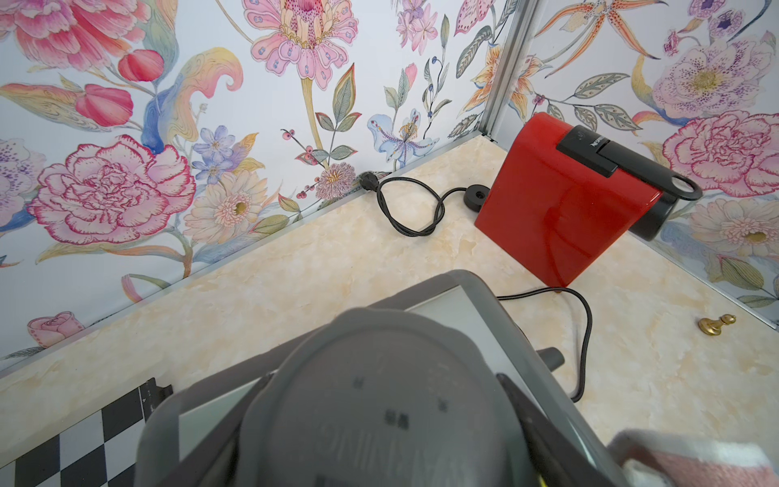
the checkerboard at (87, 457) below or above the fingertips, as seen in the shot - below
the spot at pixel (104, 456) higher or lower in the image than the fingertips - lower
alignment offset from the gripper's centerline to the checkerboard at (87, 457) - left 300mm / down 221mm
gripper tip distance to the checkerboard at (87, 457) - 383mm
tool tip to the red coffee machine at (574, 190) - 385mm
